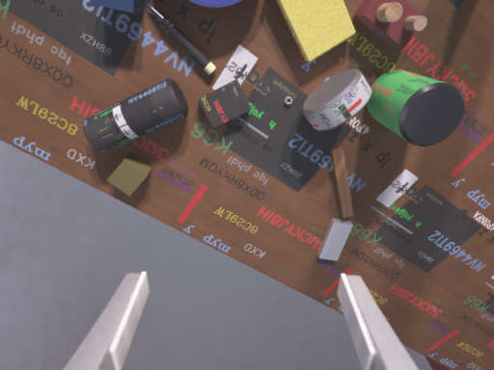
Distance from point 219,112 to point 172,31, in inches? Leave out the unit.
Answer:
4.5
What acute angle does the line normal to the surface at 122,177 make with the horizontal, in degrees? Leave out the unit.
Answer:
90
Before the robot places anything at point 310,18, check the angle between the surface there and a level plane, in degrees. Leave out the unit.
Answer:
0
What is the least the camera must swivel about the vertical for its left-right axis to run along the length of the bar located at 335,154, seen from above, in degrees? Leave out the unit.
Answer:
74
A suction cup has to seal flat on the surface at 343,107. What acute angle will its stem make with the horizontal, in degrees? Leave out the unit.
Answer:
88
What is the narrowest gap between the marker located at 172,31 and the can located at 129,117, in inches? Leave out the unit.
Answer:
1.5
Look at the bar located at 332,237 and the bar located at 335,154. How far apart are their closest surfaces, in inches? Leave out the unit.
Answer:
0.4
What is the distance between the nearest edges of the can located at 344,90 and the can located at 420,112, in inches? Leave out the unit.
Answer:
0.7
